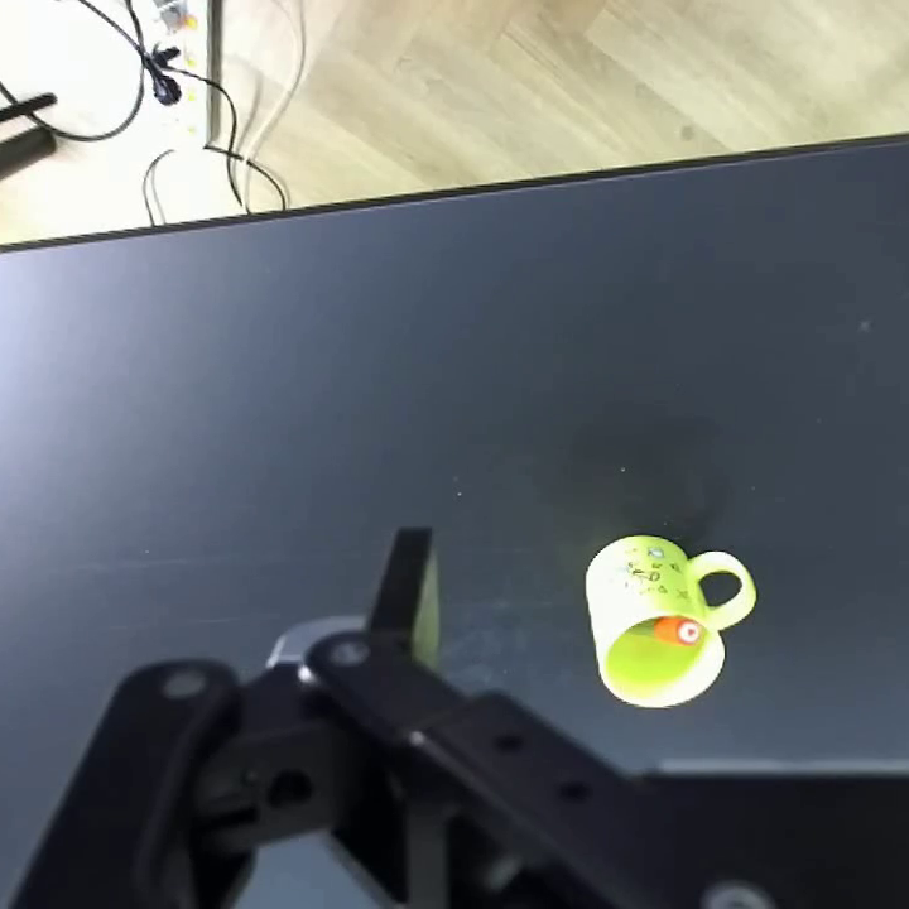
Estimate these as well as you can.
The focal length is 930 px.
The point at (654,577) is 5.5 cm above the work surface.
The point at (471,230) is 0.0 cm above the work surface.
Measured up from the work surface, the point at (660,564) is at 3.9 cm.
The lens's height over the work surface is 58.9 cm.
